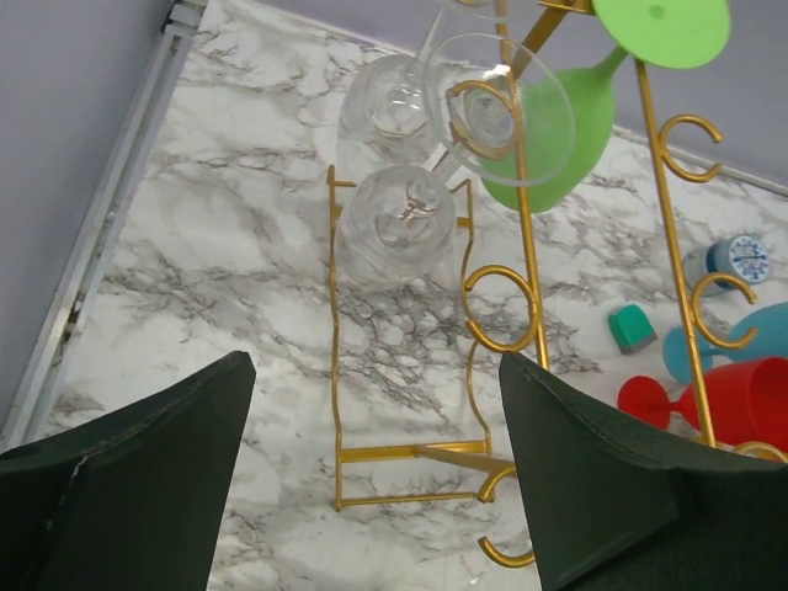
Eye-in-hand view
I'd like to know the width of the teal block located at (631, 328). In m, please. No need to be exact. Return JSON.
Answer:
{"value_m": 0.05}
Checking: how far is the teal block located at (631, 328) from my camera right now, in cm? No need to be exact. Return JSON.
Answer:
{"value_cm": 57}
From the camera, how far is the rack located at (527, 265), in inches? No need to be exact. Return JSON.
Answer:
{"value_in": 8}
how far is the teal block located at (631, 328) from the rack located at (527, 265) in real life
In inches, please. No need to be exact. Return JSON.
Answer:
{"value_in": 17}
